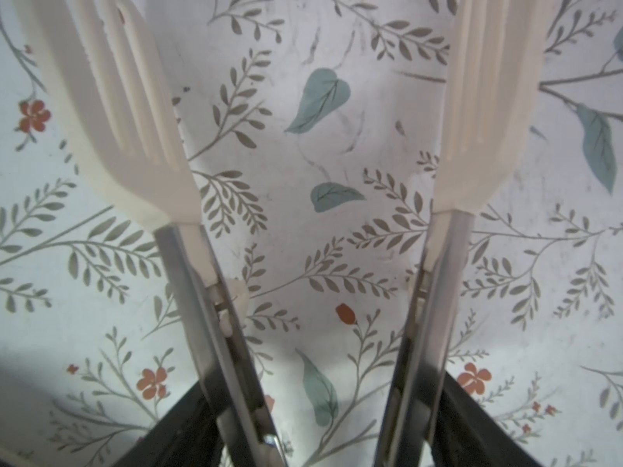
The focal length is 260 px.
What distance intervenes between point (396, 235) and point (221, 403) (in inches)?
3.32

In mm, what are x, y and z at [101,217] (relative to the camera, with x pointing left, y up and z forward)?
(86, 6, 114)

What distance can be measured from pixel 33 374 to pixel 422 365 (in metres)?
0.15

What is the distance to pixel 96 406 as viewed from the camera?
115 mm

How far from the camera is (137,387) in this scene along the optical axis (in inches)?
4.52

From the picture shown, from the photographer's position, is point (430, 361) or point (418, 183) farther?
point (418, 183)

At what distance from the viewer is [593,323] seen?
0.370ft

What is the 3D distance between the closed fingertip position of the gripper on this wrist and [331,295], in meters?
0.03

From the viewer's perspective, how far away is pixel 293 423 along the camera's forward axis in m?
0.12

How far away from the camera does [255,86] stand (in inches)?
4.41

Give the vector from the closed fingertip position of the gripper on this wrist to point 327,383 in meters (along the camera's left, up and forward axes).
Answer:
(-0.002, -0.012, 0.019)

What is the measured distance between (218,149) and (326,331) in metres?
0.09

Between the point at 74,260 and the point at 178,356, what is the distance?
5.7 cm

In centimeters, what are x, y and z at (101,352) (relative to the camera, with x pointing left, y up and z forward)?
(8.6, -4.6, 11.5)

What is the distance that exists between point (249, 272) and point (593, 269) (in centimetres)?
15.6

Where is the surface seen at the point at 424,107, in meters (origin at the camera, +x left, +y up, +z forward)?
(-0.050, 0.052, 0.111)

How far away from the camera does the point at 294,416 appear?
115mm

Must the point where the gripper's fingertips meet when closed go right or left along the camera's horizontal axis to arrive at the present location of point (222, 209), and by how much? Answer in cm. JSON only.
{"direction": "left", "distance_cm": 4.2}

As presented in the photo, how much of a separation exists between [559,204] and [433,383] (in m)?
0.11

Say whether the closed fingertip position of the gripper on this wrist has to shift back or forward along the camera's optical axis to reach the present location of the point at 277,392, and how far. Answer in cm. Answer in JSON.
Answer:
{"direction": "forward", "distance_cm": 1.9}

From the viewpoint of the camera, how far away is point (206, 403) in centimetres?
8.1

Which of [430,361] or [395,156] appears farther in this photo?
[395,156]

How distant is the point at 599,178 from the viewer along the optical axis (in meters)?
0.11

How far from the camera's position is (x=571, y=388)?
4.47 inches
